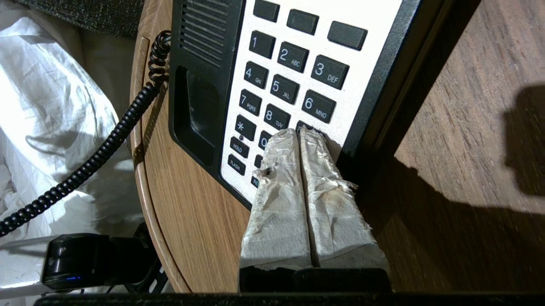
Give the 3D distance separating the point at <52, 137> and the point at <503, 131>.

It's about 573 millimetres.

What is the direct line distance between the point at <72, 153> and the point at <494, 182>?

Best guess: 568 millimetres.

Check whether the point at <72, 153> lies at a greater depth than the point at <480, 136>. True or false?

True.

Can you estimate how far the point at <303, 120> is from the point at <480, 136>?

About 77 millimetres apart.

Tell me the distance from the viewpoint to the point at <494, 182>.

Approximately 115 millimetres.

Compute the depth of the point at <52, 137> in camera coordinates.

Maybe 449 millimetres.

